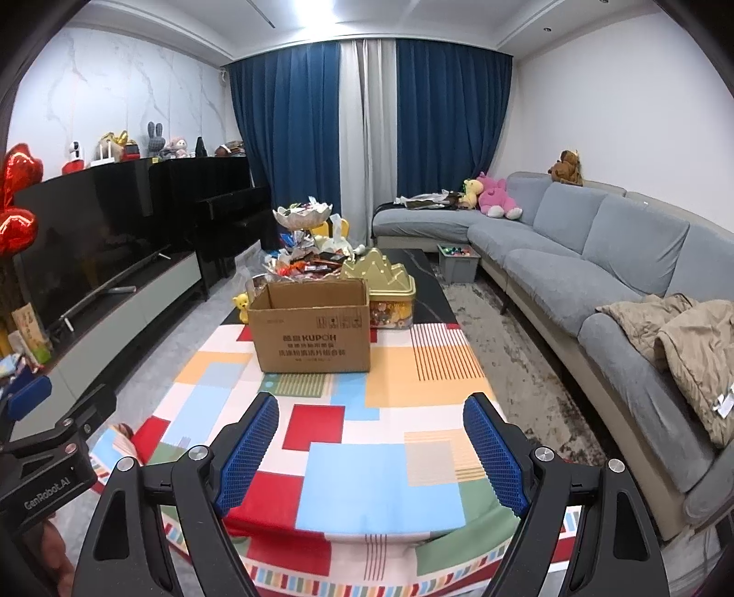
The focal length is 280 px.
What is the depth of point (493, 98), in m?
2.15
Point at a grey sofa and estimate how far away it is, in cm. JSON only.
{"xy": [597, 257], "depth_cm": 123.4}
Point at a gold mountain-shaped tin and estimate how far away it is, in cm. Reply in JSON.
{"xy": [381, 276], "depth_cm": 67.6}
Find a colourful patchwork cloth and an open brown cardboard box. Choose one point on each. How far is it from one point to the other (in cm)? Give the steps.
Colourful patchwork cloth: at (367, 436), depth ≈ 43.5 cm
Open brown cardboard box: at (314, 333), depth ≈ 52.4 cm
Offset in the image plane ≈ 19.3 cm
Depth offset = 52.4 - 43.5 = 8.9 cm
Distance = √(offset in the image plane² + depth offset²) = √(19.3² + 8.9²) = 21.3 cm
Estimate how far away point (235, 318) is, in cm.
79.7
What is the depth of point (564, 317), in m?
0.87
